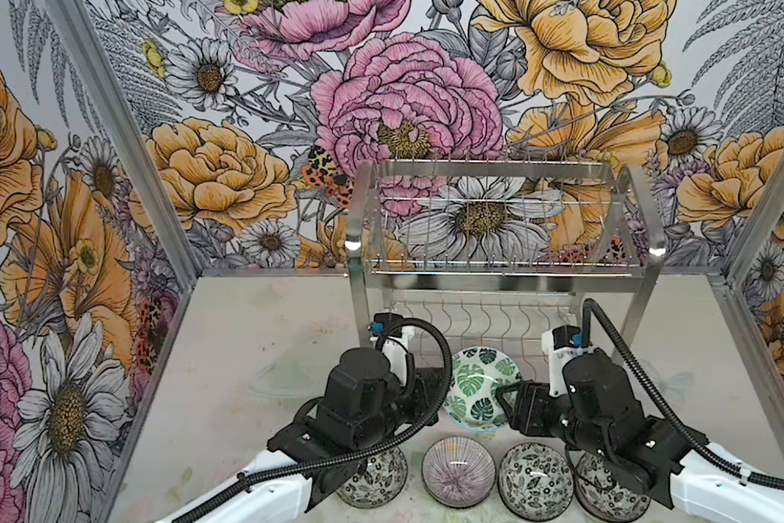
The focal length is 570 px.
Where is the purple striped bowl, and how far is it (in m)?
(458, 472), 0.913 m
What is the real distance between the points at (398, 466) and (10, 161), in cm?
67.8
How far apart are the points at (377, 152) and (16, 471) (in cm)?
73.5
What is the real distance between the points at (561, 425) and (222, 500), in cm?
39.4
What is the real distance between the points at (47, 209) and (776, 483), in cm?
96.0
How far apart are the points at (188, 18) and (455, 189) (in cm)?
51.8
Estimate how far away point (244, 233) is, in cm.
118.4
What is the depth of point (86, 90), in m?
0.90
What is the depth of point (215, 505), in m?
0.50
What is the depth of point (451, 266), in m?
1.27
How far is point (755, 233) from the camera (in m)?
1.18
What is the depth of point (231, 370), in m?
1.06
